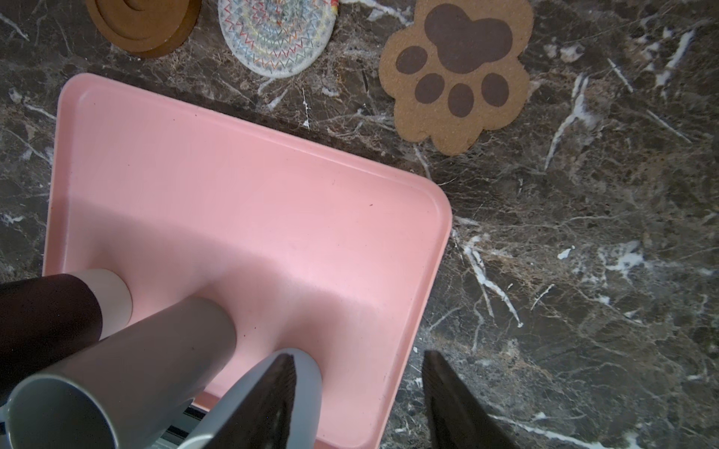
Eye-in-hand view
Q1. Depth of the paw coaster at <458, 73> from the viewer?
A1. 20.0 centimeters

Q2. If you measured straight from the paw coaster at <458, 73> to the spot at pixel <96, 30> with a ruler, what would you get?
A2. 34.1 centimeters

Q3. please estimate depth for the spot at pixel <96, 30>
A3. 24.2 centimeters

